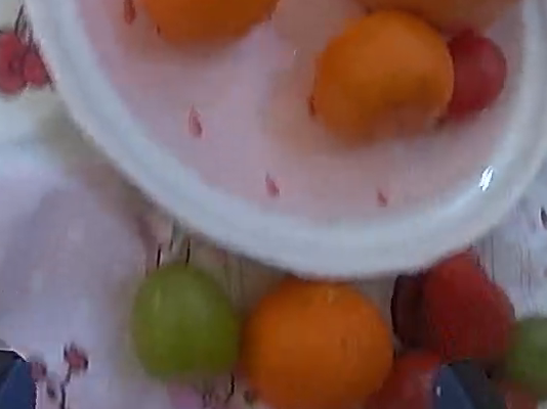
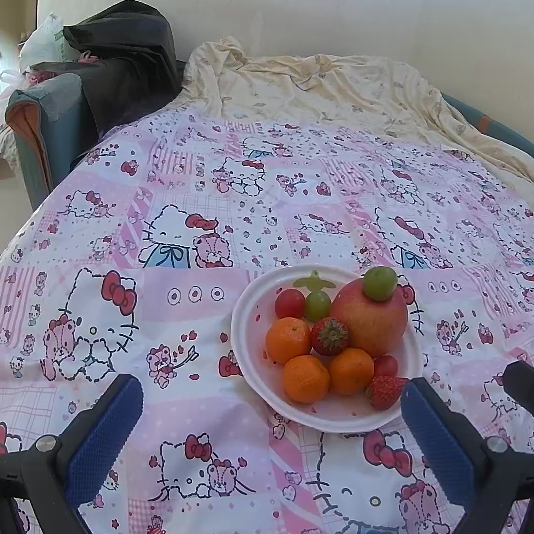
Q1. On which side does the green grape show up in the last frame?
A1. Right

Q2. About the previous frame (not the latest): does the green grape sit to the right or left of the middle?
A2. Left

